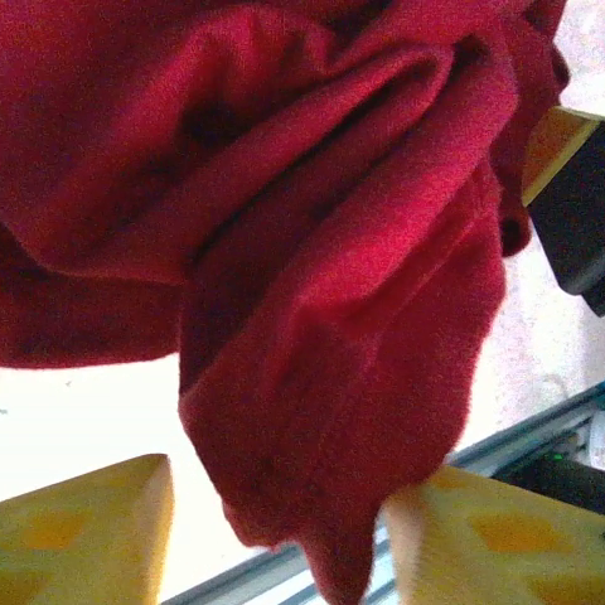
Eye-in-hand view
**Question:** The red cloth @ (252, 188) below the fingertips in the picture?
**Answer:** No.

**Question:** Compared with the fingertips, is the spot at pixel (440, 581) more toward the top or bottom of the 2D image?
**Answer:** Bottom.

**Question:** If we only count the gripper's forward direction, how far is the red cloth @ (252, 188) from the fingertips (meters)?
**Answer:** 0.031m.

